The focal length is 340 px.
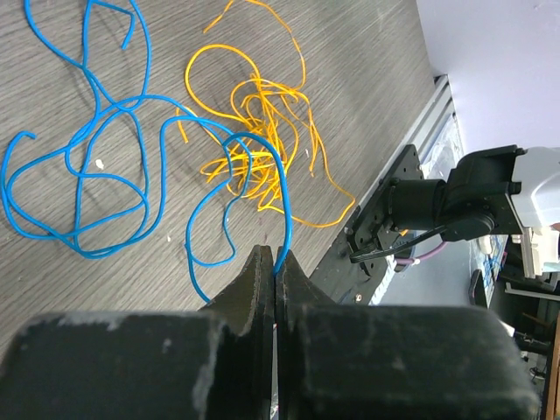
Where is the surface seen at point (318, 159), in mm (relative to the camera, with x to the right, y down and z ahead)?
(36, -51, 338)

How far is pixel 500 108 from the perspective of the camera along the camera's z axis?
1.938 ft

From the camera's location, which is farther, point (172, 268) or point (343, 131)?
point (343, 131)

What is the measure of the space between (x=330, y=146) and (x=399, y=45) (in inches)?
8.83

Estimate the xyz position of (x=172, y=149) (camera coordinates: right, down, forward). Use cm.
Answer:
(-7.1, -4.1, 22.5)

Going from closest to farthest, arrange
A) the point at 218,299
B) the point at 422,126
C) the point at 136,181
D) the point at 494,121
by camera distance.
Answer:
the point at 218,299 < the point at 136,181 < the point at 422,126 < the point at 494,121

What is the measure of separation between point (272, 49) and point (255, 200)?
0.424 ft

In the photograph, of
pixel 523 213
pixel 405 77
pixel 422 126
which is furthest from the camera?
pixel 422 126

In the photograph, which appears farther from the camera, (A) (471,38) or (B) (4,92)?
(A) (471,38)

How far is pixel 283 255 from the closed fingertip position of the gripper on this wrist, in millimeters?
22

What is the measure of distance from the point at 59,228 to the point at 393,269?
1.318 ft

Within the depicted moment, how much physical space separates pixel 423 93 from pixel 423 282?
0.297m

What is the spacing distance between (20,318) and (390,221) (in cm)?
36.8

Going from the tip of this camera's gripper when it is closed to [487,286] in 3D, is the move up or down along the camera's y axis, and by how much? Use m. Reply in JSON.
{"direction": "down", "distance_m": 0.161}

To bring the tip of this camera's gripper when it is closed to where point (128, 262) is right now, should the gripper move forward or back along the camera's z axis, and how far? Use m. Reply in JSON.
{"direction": "forward", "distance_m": 0.056}

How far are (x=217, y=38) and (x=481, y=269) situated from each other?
773 millimetres

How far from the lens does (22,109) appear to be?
0.166 metres

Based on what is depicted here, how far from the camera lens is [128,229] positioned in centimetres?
20.5

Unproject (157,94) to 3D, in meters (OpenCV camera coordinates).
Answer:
(-0.078, -0.074, 0.216)

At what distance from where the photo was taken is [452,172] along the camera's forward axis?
1.251 ft

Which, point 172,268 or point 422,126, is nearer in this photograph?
point 172,268

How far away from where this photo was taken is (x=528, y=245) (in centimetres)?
115.5

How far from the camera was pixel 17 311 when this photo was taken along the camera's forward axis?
0.166 meters

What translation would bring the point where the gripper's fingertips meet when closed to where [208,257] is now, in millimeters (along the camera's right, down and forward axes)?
(-49, 15, 98)

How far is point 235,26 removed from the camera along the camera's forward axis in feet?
0.853

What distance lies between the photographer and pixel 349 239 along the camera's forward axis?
1.247 ft

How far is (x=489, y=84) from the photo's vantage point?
0.573 meters
